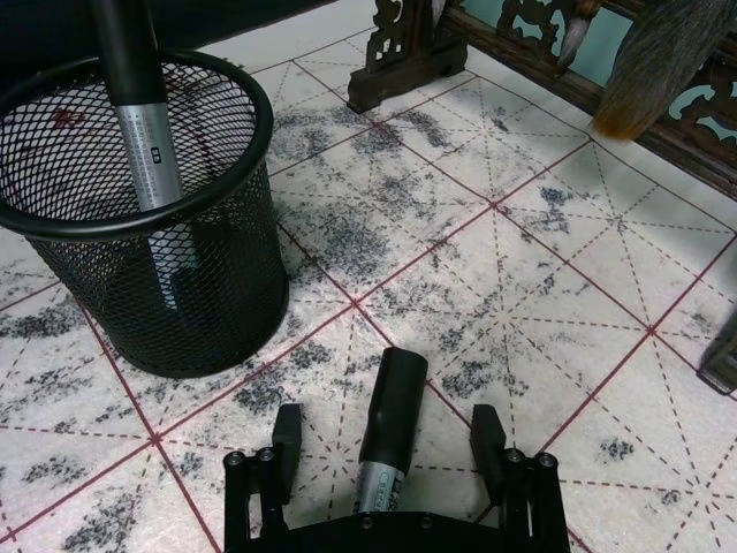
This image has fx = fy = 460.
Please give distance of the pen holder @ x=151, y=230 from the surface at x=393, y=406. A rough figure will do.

about 10cm

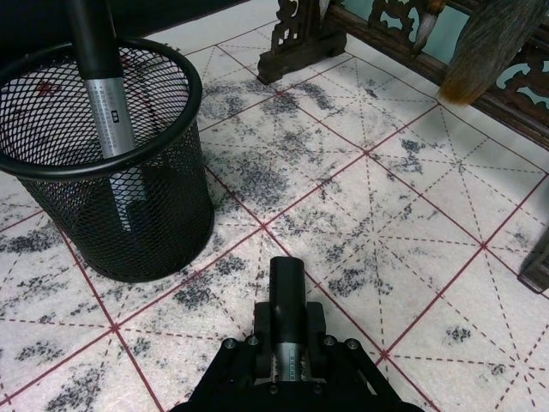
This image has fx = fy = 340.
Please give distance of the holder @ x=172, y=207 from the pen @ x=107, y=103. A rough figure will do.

about 5cm

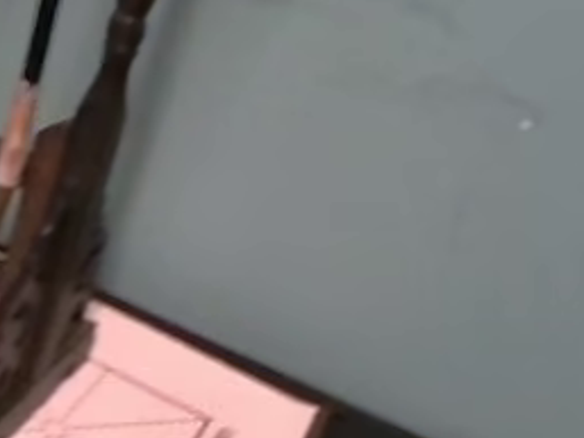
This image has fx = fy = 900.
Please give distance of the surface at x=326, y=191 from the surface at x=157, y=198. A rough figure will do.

about 8cm

